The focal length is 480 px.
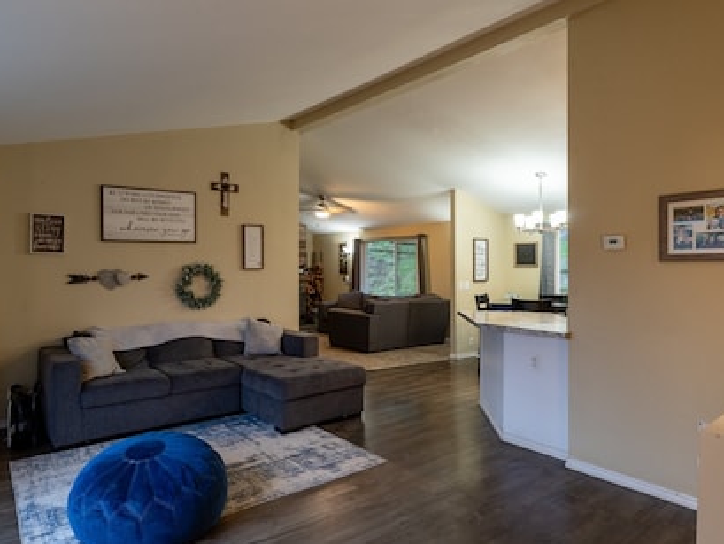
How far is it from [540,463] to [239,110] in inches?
157

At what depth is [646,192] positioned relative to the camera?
10.6ft

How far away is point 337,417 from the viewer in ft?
14.0

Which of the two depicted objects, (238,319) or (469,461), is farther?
(238,319)

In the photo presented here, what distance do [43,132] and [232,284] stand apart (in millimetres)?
2387

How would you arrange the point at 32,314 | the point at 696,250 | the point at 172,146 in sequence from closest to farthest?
1. the point at 696,250
2. the point at 32,314
3. the point at 172,146

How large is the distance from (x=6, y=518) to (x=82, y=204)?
2795mm

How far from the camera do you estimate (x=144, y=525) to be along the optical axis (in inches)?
84.4

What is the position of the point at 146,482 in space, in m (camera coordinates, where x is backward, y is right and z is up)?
(-2.23, -1.07, -1.04)

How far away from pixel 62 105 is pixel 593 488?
4.36 meters

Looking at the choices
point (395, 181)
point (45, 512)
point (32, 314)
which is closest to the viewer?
point (45, 512)

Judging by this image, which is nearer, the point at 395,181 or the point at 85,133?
the point at 85,133

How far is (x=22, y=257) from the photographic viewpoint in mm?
3883

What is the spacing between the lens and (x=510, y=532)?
2.63 meters

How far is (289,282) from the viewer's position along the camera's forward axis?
19.2 feet

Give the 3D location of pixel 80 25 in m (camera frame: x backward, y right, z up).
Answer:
(-2.17, -1.37, 1.19)

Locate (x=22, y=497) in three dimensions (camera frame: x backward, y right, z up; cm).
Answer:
(-260, -204, -135)

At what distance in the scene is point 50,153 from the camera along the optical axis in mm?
4024

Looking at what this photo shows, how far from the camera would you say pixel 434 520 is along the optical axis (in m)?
2.69

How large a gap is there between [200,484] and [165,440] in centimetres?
42

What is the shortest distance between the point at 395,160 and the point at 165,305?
3.90m

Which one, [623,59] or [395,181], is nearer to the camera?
[623,59]

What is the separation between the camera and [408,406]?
4.87 meters
